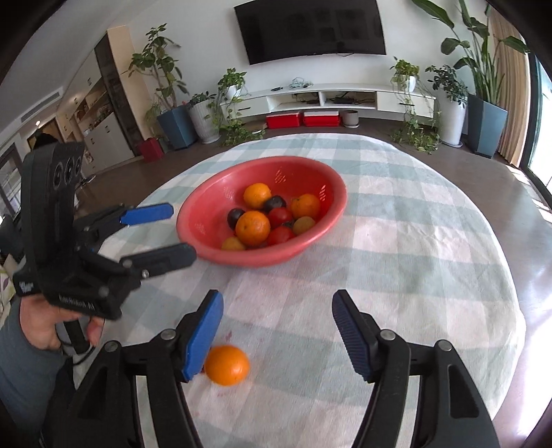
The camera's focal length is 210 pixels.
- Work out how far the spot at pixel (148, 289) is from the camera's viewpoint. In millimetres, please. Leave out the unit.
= 238
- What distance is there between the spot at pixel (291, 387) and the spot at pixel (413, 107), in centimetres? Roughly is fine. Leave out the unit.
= 197
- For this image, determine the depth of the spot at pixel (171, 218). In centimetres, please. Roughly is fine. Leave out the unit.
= 34
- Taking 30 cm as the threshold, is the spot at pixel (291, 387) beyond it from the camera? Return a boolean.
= False
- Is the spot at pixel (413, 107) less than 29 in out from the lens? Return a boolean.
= False
